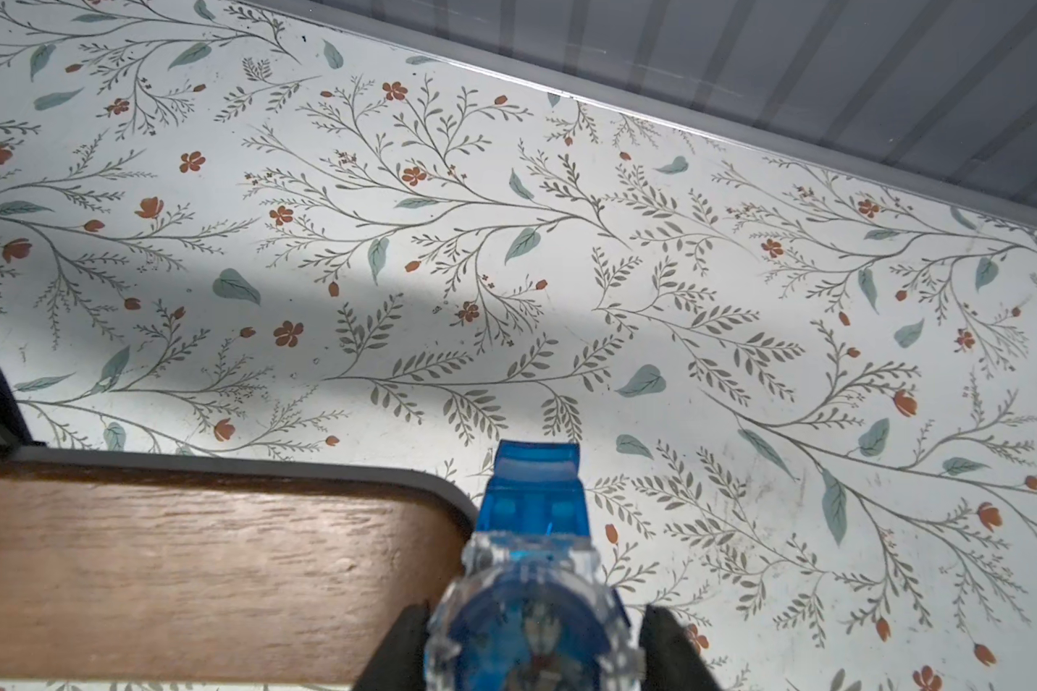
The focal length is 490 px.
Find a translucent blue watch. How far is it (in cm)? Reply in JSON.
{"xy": [530, 673], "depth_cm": 8.8}
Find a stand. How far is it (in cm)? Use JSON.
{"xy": [169, 564], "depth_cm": 11.0}
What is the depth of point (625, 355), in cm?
31.0
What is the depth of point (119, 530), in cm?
10.9
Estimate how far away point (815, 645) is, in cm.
26.1
